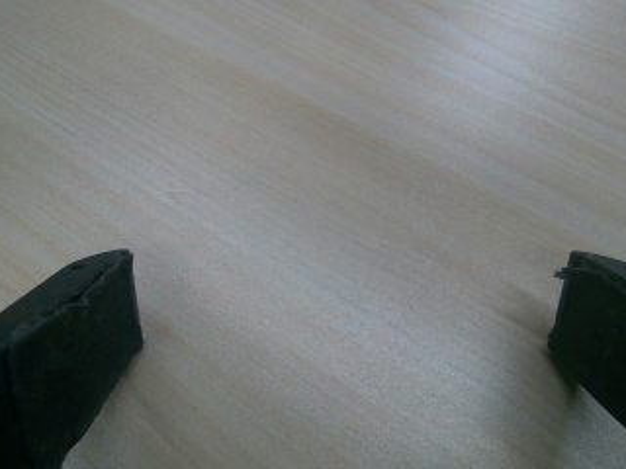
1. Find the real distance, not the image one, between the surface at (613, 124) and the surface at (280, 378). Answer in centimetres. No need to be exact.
12 centimetres.
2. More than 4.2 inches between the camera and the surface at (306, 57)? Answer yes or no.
Yes.
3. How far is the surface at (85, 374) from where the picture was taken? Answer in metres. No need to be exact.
0.07 metres.
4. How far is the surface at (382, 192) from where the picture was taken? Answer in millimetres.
116 millimetres.
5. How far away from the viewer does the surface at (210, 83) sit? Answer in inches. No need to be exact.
5 inches.
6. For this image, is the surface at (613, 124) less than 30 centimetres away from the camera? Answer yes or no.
Yes.
